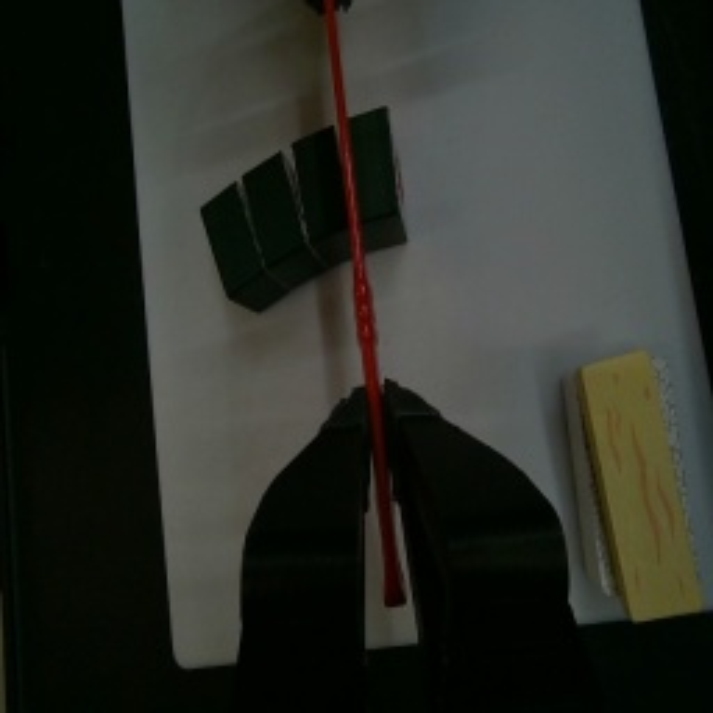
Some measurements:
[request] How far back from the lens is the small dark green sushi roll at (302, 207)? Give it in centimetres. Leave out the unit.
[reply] 19.0
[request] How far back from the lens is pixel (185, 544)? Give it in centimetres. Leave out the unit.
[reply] 22.6
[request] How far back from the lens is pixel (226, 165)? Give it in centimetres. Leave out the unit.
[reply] 24.2
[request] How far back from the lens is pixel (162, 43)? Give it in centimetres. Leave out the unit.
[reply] 26.0
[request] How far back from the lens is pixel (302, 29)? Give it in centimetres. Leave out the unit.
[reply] 24.1
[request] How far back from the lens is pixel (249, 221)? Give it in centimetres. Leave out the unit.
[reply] 19.5
